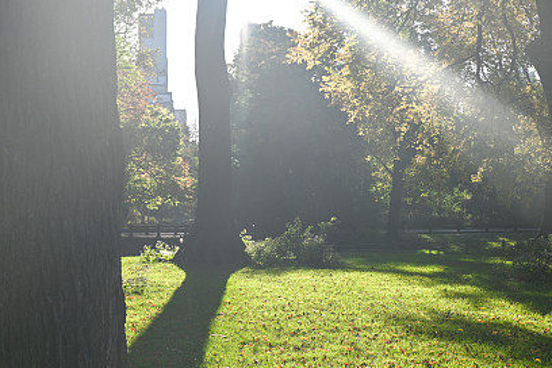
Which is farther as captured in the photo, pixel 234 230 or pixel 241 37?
pixel 241 37

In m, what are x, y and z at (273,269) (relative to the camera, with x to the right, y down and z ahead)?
(-0.04, 2.83, 19.55)

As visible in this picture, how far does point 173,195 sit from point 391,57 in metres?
33.4

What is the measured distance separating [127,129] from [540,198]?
3420cm

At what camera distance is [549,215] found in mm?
28736

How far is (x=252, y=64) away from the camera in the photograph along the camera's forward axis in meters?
38.6

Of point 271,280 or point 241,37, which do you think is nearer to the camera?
point 271,280

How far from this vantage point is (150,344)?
917 centimetres

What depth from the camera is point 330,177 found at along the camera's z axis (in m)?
36.8

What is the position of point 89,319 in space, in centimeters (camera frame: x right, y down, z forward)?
(-119, 88, 392)

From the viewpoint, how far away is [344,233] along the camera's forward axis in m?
36.2

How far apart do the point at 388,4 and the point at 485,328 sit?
34.1ft

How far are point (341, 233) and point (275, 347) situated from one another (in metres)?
27.5

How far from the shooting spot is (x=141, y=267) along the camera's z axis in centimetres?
1926

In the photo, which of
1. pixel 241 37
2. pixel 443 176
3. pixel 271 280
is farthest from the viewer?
pixel 241 37

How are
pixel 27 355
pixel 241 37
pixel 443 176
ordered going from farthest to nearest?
pixel 241 37
pixel 443 176
pixel 27 355

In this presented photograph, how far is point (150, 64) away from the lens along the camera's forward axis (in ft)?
125

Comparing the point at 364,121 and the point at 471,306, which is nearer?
the point at 471,306

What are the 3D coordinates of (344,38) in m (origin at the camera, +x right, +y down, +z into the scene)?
(2.23, -4.65, 19.44)

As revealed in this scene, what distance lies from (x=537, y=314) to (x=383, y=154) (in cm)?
2380

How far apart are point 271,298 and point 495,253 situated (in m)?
18.2

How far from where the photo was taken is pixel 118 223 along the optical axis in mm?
4290

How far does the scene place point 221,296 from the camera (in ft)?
44.9
